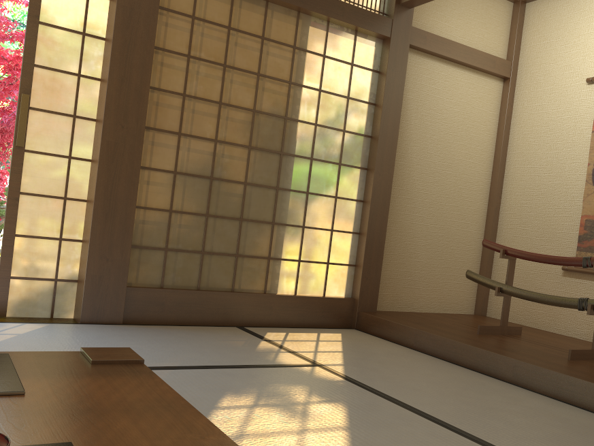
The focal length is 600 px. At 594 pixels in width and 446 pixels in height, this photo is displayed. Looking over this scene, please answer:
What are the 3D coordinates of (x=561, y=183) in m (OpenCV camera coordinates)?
(2.11, -0.31, 4.88)

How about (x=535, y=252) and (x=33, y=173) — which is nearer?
(x=33, y=173)

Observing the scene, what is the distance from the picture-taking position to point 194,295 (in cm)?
395

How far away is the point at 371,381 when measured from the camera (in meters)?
3.00

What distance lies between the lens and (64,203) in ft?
11.9

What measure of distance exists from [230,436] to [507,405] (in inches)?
59.2

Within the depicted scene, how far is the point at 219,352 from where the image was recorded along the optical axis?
3.22 m

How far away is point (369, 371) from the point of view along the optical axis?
3.21m

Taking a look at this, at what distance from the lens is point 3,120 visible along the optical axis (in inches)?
232

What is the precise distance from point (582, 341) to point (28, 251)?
3.88 meters

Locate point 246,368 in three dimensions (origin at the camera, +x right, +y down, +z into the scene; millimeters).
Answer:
(-247, 714, 2941)

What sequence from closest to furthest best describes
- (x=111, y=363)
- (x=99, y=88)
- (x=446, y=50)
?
1. (x=111, y=363)
2. (x=99, y=88)
3. (x=446, y=50)

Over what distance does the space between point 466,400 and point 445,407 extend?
22 cm

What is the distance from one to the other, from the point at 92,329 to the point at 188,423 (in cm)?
250

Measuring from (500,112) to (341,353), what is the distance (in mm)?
2916

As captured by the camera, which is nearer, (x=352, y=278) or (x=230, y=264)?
(x=230, y=264)

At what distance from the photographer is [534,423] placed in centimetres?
262

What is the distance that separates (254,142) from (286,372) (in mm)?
1774

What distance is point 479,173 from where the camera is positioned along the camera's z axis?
5.30m

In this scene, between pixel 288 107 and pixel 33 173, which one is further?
pixel 288 107

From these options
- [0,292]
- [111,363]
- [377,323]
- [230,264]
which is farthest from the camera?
[377,323]

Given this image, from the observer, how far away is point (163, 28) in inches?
149

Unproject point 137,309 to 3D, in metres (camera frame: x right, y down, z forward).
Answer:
(-1.00, 0.54, 3.75)
